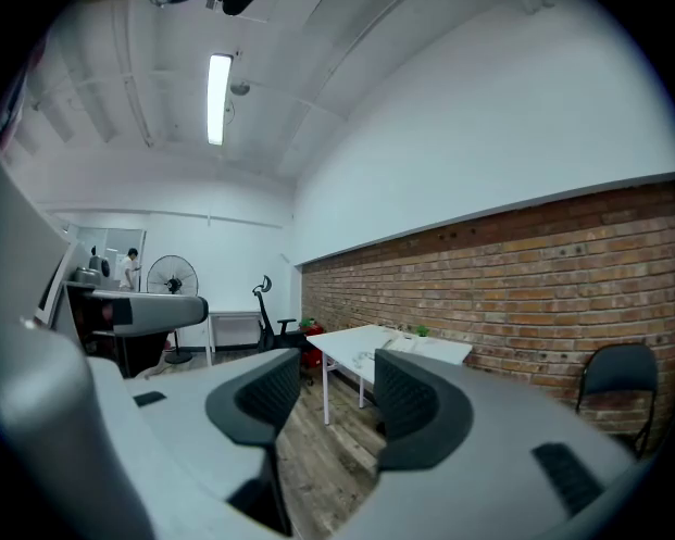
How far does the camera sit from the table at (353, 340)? 92.4 centimeters
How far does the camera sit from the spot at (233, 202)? 228.5 centimeters
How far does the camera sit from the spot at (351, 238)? 139.2 centimeters
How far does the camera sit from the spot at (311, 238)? 208.5 centimeters
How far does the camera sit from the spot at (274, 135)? 187.0 centimeters
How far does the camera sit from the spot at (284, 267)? 266.0 centimeters
